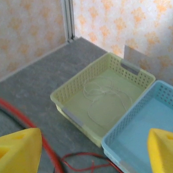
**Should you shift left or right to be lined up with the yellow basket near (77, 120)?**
left

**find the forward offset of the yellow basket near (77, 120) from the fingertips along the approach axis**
about 11.4 in

